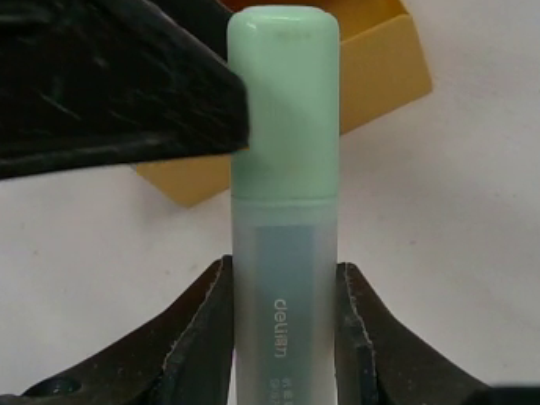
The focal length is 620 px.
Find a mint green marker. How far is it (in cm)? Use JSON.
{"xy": [283, 47], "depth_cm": 12.2}
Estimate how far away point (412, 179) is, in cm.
35.5
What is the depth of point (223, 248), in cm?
38.3
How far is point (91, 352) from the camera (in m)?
0.383
